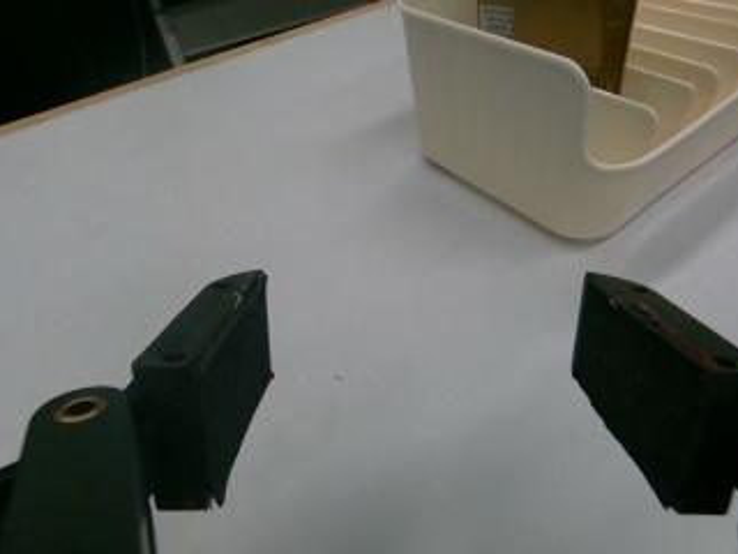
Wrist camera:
Of the surface at column 676, row 352 and the surface at column 612, row 185, the one with the larger depth is the surface at column 612, row 185.
The surface at column 314, row 446 appears at a camera distance of seven inches.
Of the surface at column 178, row 368 and the surface at column 690, row 61, the one farther from the camera is the surface at column 690, row 61.
The straight-line distance between the surface at column 294, row 206 and the surface at column 690, row 61 is nine inches.
The distance from the camera to the surface at column 291, row 220 comes out to eleven inches.
Along the camera's viewing axis, the surface at column 294, row 206 is twelve inches out.
The vector from the surface at column 291, row 220 to the surface at column 178, row 368 has a length of nine inches.
